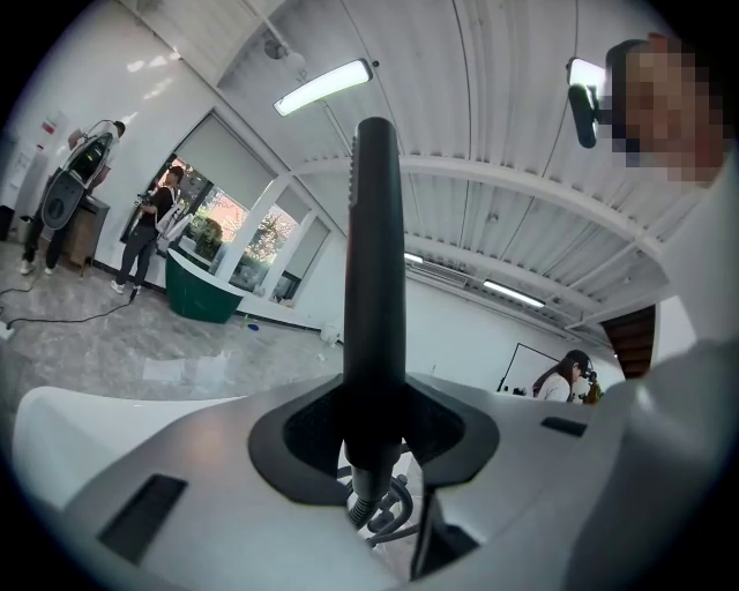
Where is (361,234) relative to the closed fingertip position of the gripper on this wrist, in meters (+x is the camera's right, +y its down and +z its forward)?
(-0.012, -0.080, -0.028)

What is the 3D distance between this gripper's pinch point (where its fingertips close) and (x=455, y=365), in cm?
426.3

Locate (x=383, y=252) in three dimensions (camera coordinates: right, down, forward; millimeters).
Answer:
(7, -18, 80)

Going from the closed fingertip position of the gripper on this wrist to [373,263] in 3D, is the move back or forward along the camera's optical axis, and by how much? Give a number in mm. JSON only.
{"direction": "back", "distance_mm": 31}

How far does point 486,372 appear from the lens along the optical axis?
322.6 cm

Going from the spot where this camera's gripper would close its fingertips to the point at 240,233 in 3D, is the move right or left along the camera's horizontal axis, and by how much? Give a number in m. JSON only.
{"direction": "left", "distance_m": 2.142}

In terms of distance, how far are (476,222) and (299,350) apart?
346.9 centimetres

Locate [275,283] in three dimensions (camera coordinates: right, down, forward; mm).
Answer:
(-1923, -129, 3293)

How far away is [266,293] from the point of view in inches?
126.83

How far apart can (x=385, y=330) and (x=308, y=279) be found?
4.151m

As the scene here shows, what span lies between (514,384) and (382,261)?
10.280 feet

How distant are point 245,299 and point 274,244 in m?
1.190

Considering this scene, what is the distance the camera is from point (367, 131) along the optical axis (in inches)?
3.58

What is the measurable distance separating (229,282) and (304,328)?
2236mm

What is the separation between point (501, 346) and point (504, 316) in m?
0.691

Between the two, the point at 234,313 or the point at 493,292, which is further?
the point at 493,292

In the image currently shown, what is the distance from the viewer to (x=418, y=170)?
1556 mm

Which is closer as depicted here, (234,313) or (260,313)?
(234,313)

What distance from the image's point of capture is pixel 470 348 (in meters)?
3.526

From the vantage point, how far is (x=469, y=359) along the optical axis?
345.8 cm

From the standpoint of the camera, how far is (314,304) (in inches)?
173.00

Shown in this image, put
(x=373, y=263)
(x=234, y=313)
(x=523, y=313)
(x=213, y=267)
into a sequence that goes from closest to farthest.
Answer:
(x=373, y=263), (x=213, y=267), (x=234, y=313), (x=523, y=313)

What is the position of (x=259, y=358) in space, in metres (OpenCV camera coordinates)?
(-1.418, 0.884, 1.931)

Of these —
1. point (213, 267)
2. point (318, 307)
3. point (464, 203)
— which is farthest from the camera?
point (318, 307)

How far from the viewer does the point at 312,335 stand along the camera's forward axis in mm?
4218

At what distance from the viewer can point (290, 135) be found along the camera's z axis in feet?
6.270
